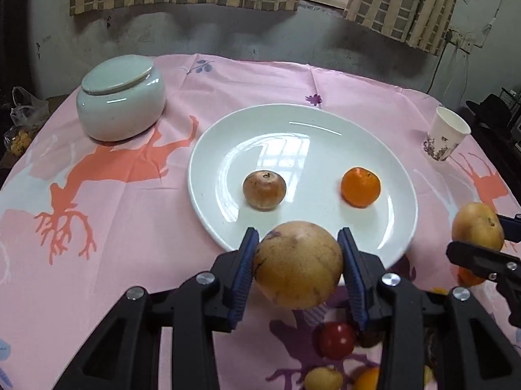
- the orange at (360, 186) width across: 4.6 centimeters
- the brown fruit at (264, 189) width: 4.2 centimeters
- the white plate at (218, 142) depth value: 26.9 centimeters
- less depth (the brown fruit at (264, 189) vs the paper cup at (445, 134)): the brown fruit
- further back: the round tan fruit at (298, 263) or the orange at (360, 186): the orange
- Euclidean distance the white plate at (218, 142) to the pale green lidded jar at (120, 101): 13.7 centimeters
